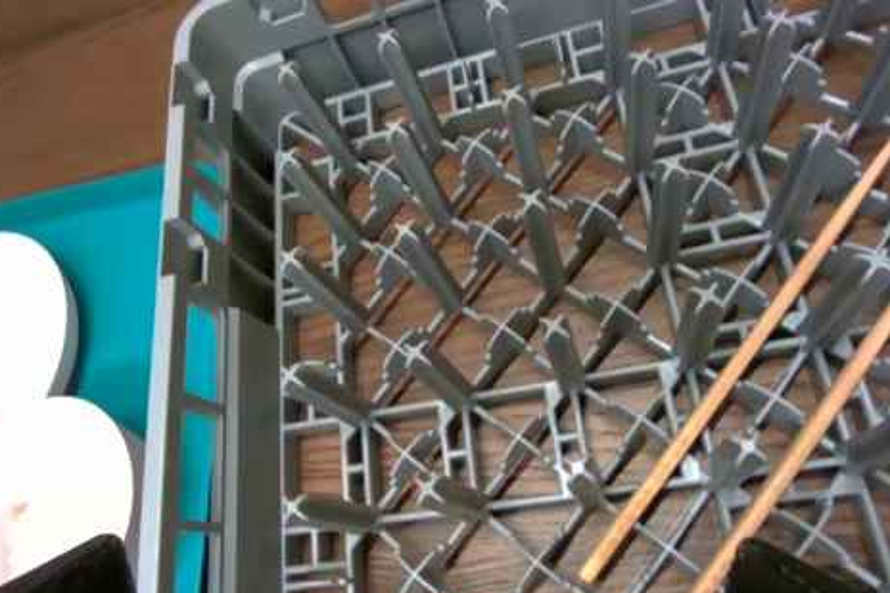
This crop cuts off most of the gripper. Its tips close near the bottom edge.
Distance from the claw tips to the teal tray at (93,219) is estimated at 44 cm.
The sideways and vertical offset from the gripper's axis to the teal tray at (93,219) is 24 cm to the left and 3 cm down.
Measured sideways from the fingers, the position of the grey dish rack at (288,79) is 7 cm to the left.
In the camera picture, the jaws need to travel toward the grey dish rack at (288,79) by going up.
